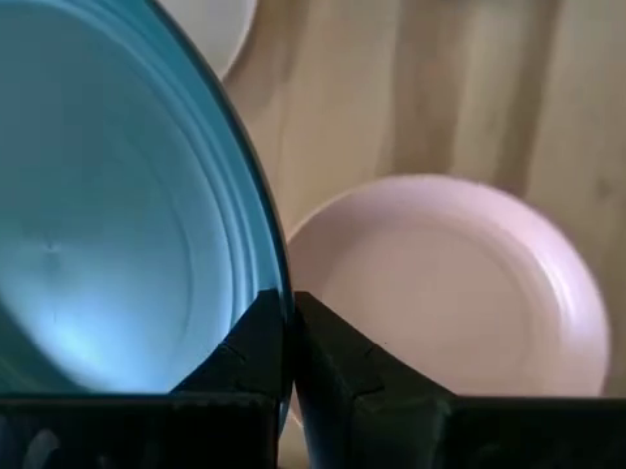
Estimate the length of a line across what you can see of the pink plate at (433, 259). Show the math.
Actual size ≈ 17.5 cm
Edges: (336, 198), (604, 376)
Apparent size = √((604 - 336)² + (376 - 198)²) = 322 px
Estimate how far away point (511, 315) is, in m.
0.26
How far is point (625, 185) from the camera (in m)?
0.24
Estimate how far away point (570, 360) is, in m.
0.24
